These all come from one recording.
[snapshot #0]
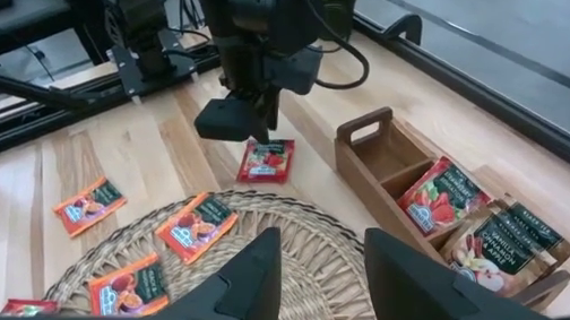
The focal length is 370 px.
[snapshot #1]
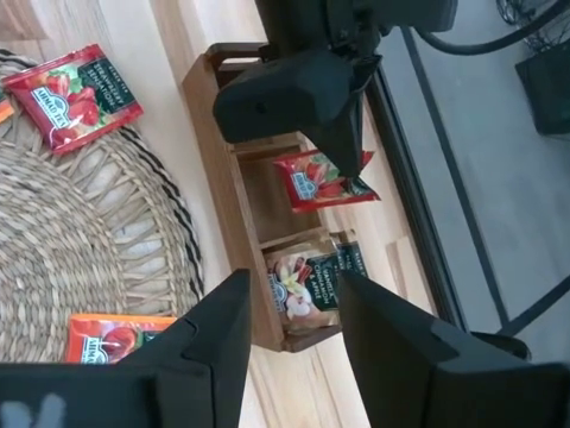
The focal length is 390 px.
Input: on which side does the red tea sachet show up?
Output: Left.
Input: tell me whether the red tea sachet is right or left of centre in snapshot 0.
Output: Left.
